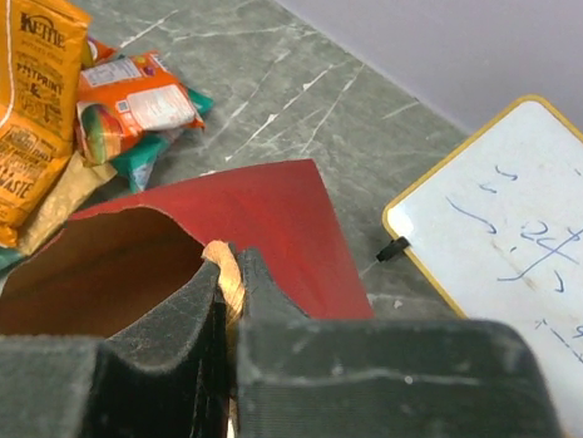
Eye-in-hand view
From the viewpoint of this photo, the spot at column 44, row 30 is 45.0 centimeters away.
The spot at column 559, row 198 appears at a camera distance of 51.2 centimeters.
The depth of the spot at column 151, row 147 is 53.7 centimeters.
